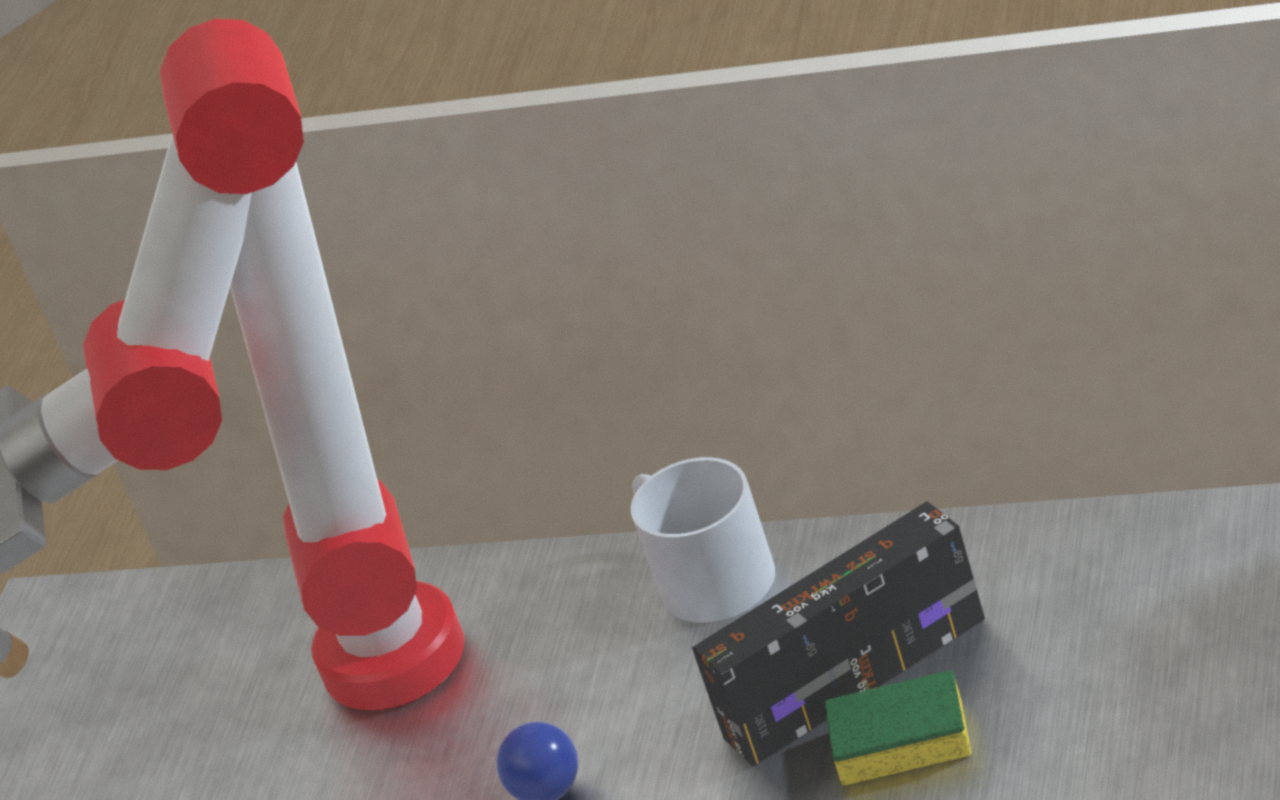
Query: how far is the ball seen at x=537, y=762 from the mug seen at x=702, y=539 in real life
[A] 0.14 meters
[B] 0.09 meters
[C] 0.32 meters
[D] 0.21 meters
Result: [D]
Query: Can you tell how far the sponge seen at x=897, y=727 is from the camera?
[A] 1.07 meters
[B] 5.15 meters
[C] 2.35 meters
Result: [C]
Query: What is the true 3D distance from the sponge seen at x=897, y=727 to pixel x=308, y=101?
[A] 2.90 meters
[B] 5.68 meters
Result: [A]
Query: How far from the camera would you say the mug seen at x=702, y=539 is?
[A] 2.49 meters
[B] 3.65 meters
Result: [A]
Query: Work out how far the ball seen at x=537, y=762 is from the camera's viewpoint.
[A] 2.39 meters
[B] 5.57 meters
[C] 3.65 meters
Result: [A]
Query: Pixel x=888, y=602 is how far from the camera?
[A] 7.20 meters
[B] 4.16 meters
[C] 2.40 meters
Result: [C]
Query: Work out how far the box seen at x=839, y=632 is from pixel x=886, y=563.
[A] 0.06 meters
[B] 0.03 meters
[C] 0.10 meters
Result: [A]
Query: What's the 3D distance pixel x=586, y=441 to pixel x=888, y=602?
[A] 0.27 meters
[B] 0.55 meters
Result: [B]
